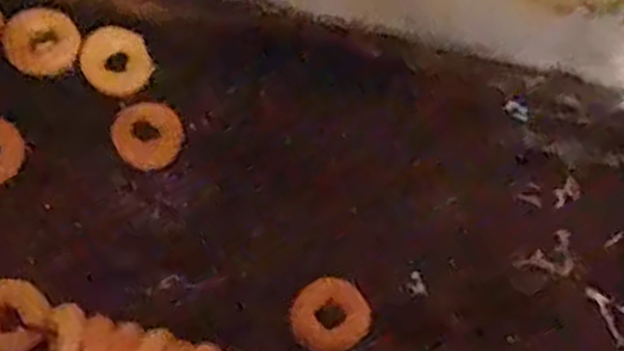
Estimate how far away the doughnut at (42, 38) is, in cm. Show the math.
Opposite edges: (2, 42), (82, 42)
Real size ≈ 8.2 cm
Apparent size = 82 − 2 = 80 px
Focal length ≈ 860 px
Distance = focal length × real size ÷ apparent size = 860 × 8.2 ÷ 80 = 88.1 cm
